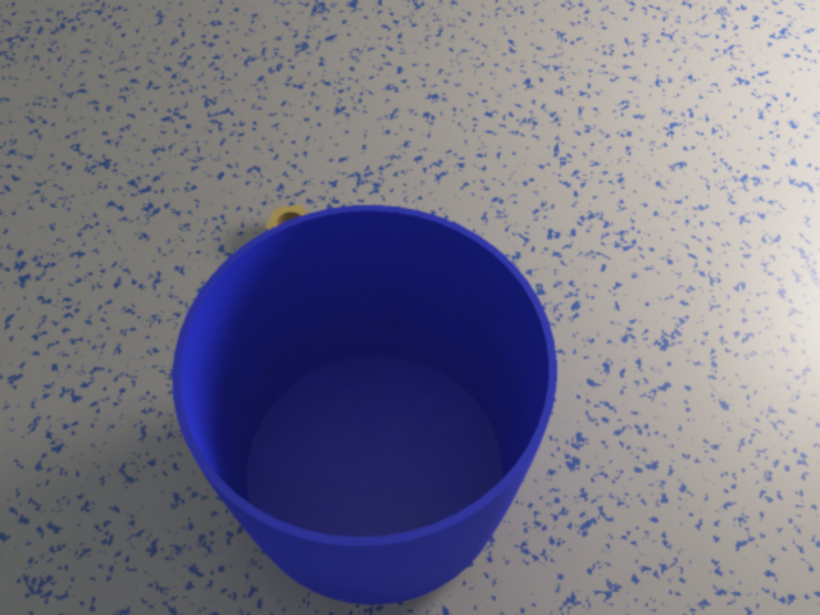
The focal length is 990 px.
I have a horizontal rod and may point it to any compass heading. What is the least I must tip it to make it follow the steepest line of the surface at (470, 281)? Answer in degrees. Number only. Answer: 86
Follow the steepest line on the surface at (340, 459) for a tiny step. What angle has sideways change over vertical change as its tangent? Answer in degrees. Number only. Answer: 90
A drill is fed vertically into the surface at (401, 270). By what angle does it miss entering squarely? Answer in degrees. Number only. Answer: 86
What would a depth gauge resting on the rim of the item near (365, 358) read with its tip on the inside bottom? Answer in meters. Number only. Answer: 0.150
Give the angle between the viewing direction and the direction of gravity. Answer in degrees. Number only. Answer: 31
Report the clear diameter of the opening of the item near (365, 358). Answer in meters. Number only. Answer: 0.191
